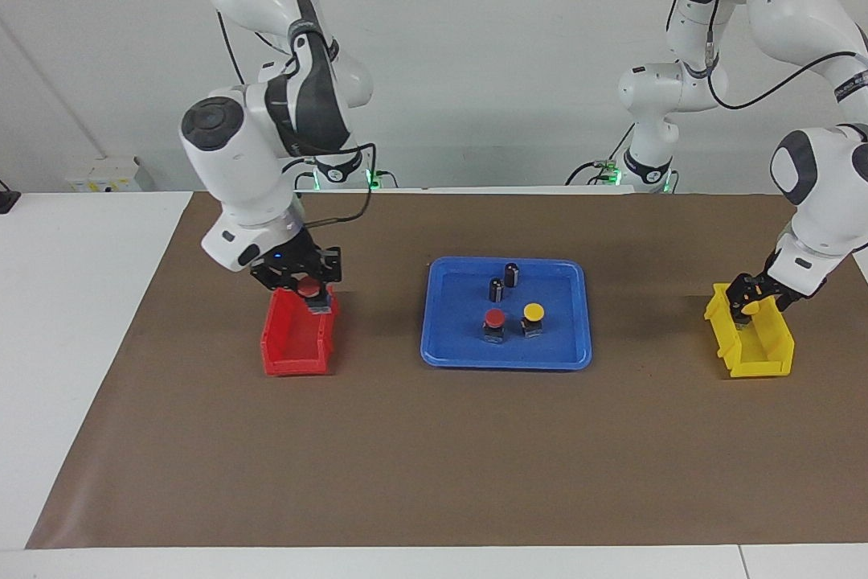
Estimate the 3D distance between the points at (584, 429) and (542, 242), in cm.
45.1
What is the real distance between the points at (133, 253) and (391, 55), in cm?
95.7
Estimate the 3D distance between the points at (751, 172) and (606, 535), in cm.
177.2
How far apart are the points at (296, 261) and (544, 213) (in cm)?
66.6
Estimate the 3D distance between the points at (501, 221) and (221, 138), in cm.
73.5
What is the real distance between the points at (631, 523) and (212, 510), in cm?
68.6
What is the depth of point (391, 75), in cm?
163.4
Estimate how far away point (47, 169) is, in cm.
188.5
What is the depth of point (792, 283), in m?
0.694
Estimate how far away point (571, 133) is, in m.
1.863
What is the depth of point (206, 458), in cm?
85.7
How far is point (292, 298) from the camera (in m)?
1.008
